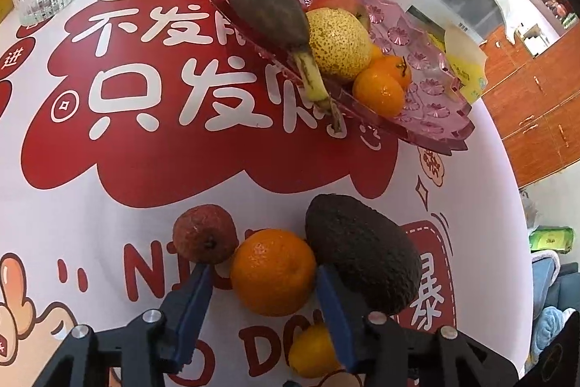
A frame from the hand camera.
**Question:** Planning a pinch grasp on the reddish-brown fruit at pixel (205, 234): how wide is it?
**Answer:** It measures about 3.2 cm.

**Question:** Which would the camera see as farther away: the pink tray at pixel (439, 106) or the orange at pixel (272, 271)?
**Answer:** The pink tray is the farther one.

**Question:** Compute the depth of the dark avocado at pixel (365, 251) in camera coordinates.
**Answer:** 11.4 cm from the camera.

